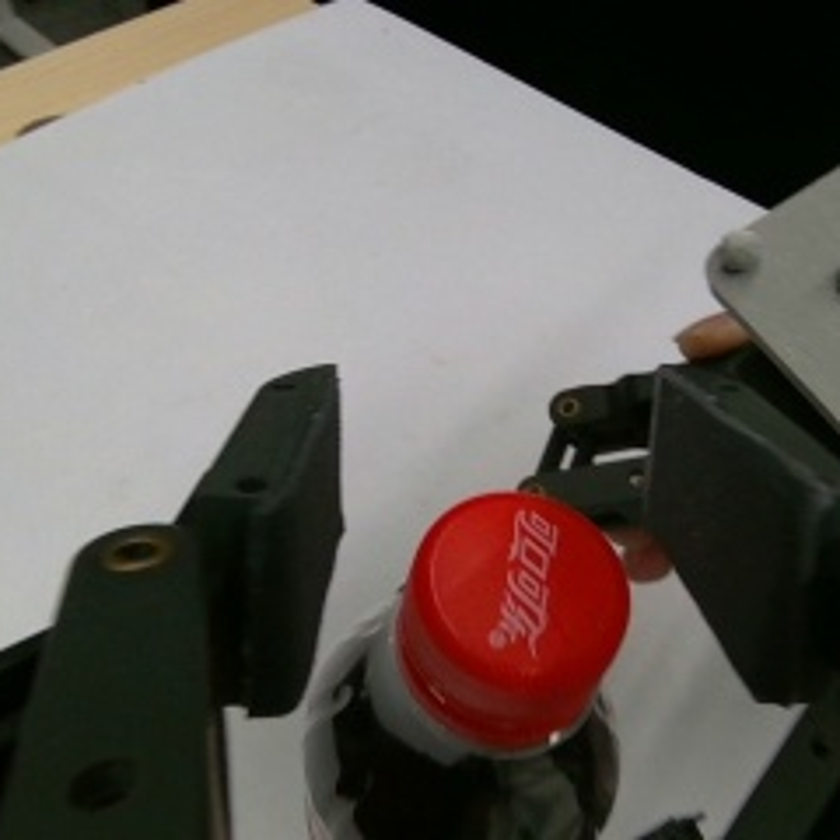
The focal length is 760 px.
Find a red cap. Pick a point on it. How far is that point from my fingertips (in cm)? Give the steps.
Where the fingertips would meet: pixel (513, 463), depth: about 11.2 cm
Red cap: pixel (512, 614), depth: about 10.4 cm
Forward = object depth - fingertip depth = 10.4 - 11.2 = -0.8 cm
Right of the fingertips: about -0.1 cm
Down from the fingertips: about 2.0 cm
Distance = sqrt(forward^2 + right^2 + down^2) = sqrt((-0.8)^2 + (-0.1)^2 + 2.0^2) = 2.2 cm
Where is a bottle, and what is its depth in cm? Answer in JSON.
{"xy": [463, 750], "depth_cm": 11.4}
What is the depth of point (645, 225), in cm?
45.4
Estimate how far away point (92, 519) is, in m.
0.29
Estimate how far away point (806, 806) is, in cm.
13.1
